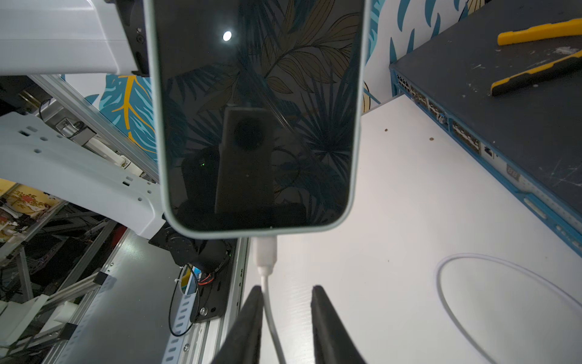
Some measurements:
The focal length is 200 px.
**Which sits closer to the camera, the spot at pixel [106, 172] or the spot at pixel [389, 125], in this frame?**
The spot at pixel [106, 172].

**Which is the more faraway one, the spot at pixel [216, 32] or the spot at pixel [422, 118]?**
The spot at pixel [422, 118].

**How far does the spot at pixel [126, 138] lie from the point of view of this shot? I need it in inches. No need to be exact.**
23 inches.

